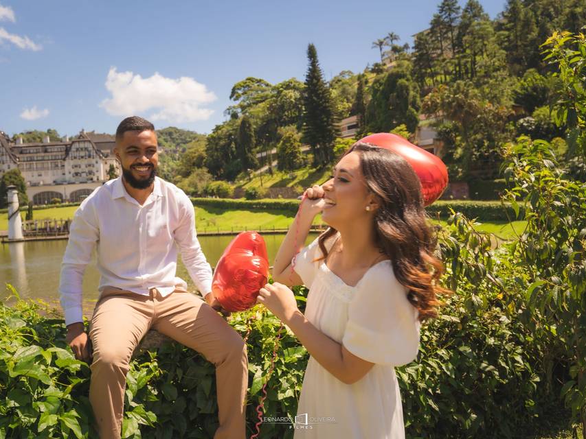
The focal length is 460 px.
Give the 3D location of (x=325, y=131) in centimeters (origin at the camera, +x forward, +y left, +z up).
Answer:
(3679, -263, 702)

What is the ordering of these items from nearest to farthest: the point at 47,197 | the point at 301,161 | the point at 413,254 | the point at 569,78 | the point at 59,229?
1. the point at 413,254
2. the point at 569,78
3. the point at 59,229
4. the point at 301,161
5. the point at 47,197

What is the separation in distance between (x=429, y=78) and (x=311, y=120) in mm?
15114

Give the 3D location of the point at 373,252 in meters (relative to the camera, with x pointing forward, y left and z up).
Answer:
(1.37, -0.24, -0.10)

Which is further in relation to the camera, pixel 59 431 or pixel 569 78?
pixel 569 78

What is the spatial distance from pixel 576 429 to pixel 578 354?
65 cm

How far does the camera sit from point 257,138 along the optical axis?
2108 inches

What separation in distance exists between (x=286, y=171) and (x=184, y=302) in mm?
39639

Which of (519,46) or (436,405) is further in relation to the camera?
(519,46)

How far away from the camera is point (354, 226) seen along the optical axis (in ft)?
4.51

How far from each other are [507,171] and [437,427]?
1.39 m

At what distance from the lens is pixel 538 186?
223 cm

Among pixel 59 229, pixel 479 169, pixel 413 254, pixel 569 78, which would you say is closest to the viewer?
pixel 413 254

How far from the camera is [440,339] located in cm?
246

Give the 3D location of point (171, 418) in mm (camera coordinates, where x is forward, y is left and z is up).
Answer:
(1840, 482, -791)

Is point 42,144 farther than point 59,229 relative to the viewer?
Yes

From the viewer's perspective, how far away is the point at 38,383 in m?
1.52

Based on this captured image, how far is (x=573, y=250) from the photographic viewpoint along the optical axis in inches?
78.3

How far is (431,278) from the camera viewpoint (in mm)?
1264

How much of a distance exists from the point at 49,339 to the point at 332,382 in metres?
1.15

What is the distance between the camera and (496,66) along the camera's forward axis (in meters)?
35.0

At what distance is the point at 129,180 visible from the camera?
2.15 meters

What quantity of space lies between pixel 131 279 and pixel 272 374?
75 centimetres
